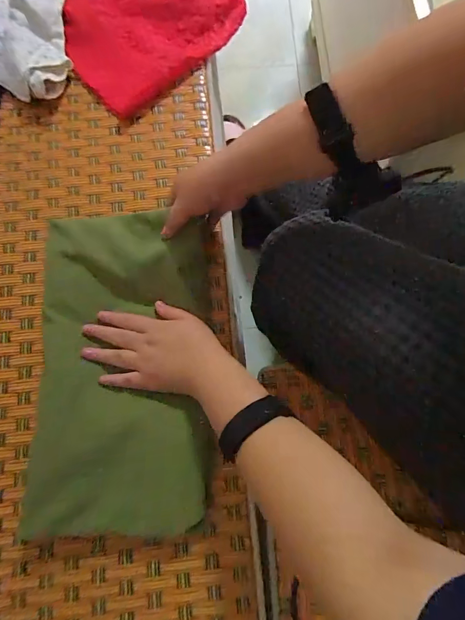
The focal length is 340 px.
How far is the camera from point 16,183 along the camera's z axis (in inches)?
19.11

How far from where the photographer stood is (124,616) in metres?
0.377

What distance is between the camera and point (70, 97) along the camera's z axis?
0.515 metres

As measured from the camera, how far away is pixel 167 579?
1.246 feet

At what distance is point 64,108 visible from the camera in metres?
0.512

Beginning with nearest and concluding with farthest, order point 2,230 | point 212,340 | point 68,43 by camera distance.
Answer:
point 212,340 → point 2,230 → point 68,43

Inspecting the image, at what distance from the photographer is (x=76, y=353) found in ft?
1.334

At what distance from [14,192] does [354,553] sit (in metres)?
0.575

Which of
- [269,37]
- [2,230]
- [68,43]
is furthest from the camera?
[269,37]

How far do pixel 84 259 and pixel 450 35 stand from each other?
0.412 meters

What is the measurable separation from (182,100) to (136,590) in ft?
2.086

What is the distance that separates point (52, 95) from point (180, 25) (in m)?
0.219

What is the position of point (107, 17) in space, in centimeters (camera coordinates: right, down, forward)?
(-19.0, -44.4, 52.2)

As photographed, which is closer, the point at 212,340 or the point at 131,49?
the point at 212,340

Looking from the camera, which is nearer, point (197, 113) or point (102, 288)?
point (102, 288)

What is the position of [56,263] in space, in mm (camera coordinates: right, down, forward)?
(-214, -56, 416)

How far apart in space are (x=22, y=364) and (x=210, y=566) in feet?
1.066

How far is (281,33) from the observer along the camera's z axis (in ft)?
3.689

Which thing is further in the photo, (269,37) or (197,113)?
(269,37)

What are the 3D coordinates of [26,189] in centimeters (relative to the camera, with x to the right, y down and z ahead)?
(-28.9, -17.0, 48.3)

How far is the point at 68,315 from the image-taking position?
41.4 centimetres

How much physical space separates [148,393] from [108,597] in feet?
0.737

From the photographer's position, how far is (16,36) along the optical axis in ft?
1.607
